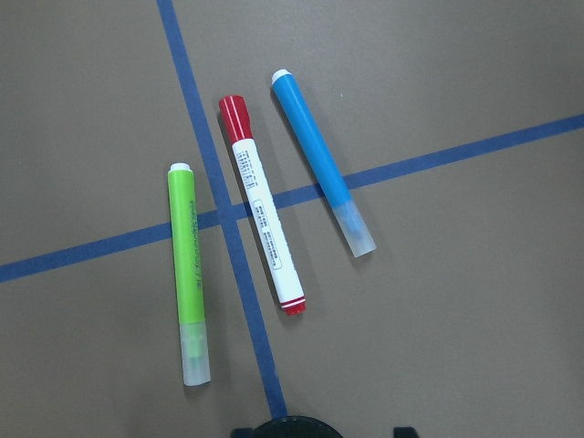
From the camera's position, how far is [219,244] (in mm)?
270

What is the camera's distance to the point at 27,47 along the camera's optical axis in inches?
10.90

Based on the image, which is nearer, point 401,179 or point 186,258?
point 186,258

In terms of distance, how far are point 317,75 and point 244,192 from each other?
9.7cm

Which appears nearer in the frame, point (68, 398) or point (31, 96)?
point (68, 398)

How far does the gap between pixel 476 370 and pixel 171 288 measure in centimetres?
20.1

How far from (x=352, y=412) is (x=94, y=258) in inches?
7.26

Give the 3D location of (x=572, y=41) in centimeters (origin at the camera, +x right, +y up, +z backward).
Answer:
(21.2, 13.6, -31.9)

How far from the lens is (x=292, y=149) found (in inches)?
11.19

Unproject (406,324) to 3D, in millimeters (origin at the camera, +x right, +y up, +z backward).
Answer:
(73, -67, -272)

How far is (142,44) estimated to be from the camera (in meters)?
0.285

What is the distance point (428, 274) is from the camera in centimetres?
27.9

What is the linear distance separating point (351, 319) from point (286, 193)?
0.091 meters

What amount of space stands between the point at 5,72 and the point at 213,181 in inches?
6.00

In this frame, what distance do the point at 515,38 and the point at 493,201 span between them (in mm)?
127

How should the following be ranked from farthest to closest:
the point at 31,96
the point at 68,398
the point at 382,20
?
1. the point at 382,20
2. the point at 31,96
3. the point at 68,398

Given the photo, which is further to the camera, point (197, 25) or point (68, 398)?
point (197, 25)

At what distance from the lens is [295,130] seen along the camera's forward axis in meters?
0.279

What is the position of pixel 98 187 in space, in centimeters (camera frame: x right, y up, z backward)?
(-12.2, 2.1, -26.7)

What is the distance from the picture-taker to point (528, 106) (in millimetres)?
306

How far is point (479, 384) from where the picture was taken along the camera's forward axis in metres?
0.270

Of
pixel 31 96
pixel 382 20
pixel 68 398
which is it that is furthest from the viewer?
pixel 382 20

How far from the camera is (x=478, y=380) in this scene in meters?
0.271
